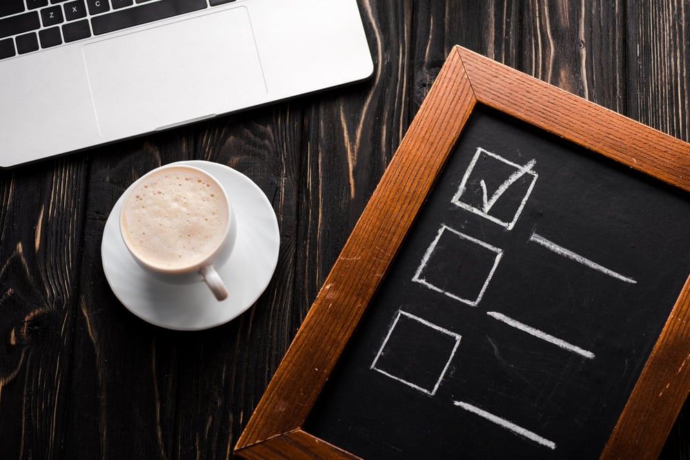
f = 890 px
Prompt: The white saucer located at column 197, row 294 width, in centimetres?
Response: The real width of the white saucer located at column 197, row 294 is roughly 15 cm.

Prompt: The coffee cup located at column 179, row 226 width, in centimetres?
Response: The real width of the coffee cup located at column 179, row 226 is roughly 9 cm.

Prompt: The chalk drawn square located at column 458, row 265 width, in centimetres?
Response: The real width of the chalk drawn square located at column 458, row 265 is roughly 5 cm.

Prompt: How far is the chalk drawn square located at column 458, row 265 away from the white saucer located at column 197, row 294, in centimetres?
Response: From the chalk drawn square located at column 458, row 265 to the white saucer located at column 197, row 294 it is 22 cm.

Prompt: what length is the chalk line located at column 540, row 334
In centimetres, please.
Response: The true length of the chalk line located at column 540, row 334, not its pixel size, is 9 cm.

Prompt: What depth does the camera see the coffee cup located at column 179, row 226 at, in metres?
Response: The z-distance from the camera to the coffee cup located at column 179, row 226 is 0.70 m.

